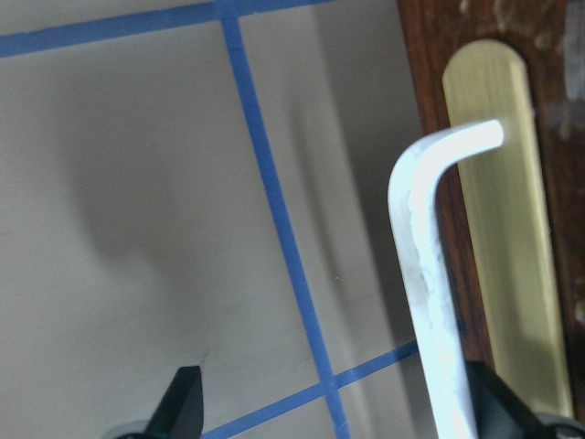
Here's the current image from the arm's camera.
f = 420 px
In the comparison between the bent metal handle at (428, 273) and the spot at pixel (355, 283), the closer to the camera is the bent metal handle at (428, 273).
The spot at pixel (91, 184) sits 223 millimeters from the camera.
As for the spot at pixel (191, 378) and the spot at pixel (171, 48), the farther away is the spot at pixel (171, 48).
Seen from the camera, the spot at pixel (518, 351) lies at a depth of 150 millimeters.
The Euclidean distance from the spot at pixel (191, 378) to the bent metal handle at (428, 273) measures 81 millimeters.
